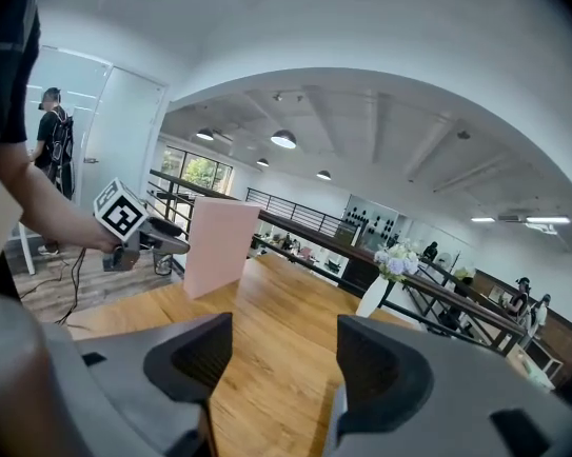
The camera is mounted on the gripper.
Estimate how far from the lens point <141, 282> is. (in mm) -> 1202 mm or so.
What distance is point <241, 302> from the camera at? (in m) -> Maybe 0.515 m.
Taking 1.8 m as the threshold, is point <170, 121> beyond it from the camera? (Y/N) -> Y
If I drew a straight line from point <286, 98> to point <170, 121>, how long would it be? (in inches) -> approx 137.8 in
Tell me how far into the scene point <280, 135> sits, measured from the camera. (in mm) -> Maybe 2705 mm.
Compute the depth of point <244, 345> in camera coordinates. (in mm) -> I'd say 355 mm.
